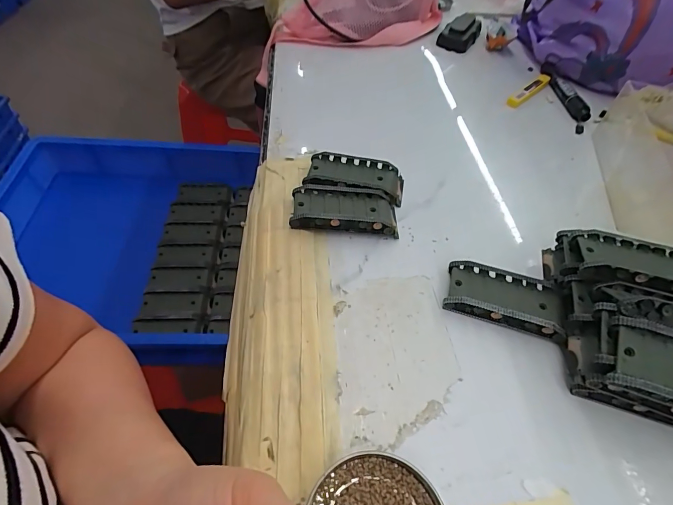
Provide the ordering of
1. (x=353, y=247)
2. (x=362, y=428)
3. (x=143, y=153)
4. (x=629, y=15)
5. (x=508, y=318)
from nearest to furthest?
(x=362, y=428)
(x=508, y=318)
(x=353, y=247)
(x=629, y=15)
(x=143, y=153)

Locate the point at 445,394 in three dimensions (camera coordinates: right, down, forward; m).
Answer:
(0.076, 0.098, 0.257)

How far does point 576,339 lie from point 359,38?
51.6 cm

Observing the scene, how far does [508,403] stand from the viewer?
0.26 metres

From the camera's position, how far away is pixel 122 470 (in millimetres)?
195

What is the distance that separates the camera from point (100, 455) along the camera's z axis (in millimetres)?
206

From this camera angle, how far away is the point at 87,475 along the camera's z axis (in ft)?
0.66

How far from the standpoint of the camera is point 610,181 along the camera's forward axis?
40.5 centimetres

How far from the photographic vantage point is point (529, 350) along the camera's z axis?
282 mm

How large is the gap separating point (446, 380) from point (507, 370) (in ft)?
0.15

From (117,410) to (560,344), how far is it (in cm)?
31.4

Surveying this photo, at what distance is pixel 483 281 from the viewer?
309 millimetres

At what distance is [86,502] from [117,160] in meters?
0.60

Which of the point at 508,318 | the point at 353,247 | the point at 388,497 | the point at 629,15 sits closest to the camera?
the point at 388,497

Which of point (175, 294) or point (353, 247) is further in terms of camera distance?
point (175, 294)

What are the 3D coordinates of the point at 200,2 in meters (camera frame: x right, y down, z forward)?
(-0.279, -0.512, 0.764)

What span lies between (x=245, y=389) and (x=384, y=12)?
1.987ft

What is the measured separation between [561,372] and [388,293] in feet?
0.45

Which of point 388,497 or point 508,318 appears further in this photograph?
point 508,318

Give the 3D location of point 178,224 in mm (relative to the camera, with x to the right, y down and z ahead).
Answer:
(-262, -46, 620)

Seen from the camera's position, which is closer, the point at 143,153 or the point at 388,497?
the point at 388,497

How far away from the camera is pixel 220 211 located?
648 mm

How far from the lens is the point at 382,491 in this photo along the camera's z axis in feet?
0.71
